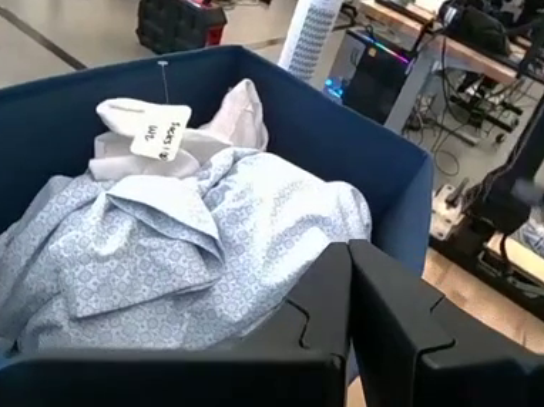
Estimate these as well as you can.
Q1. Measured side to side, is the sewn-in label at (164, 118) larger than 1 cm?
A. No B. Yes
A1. B

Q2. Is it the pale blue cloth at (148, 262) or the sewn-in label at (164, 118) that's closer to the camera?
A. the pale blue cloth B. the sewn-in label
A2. A

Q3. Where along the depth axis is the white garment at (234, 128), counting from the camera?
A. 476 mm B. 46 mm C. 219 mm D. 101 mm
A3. A

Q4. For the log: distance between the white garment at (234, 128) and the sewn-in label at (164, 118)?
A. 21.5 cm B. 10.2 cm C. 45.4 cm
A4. B

